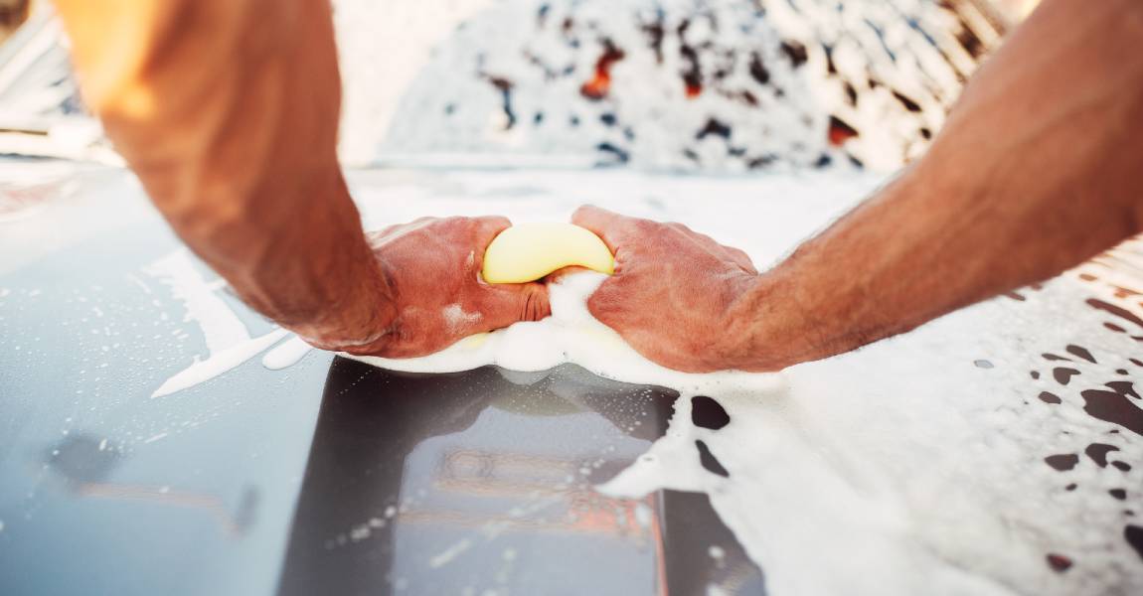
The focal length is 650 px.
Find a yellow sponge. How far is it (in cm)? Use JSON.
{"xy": [543, 252], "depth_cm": 39.4}
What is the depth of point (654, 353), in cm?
36.0
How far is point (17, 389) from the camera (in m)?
0.332
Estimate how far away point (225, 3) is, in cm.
20.4
